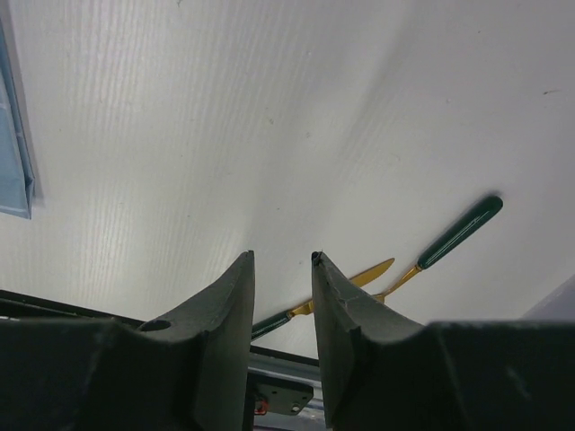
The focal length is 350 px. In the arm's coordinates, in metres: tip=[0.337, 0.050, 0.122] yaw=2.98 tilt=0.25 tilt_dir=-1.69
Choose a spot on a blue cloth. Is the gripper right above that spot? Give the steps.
Blue cloth: pixel (16, 177)
Going straight down, the gripper lands at: (285, 145)
Gap right in the image: about -0.194 m
Gap up in the image: about -0.024 m
Image right, in the arm's axes = (cos(yaw), sin(yaw)) = (cos(2.98), sin(2.98)) = (-0.987, 0.161)
Image up, in the arm's axes = (-sin(yaw), cos(yaw)) = (-0.161, -0.987)
Move = gap right * image right + gap up * image up = -0.194 * (-0.987, 0.161) + (-0.024) * (-0.161, -0.987) = (0.195, -0.008) m
Target = tip + move = (0.337, 0.050) + (0.195, -0.008) = (0.532, 0.042) m
Length of the move = sqrt(0.195^2 + (-0.008)^2) = 0.195 m
Lined up (within 0.02 m)? 0.195 >= 0.02, so no
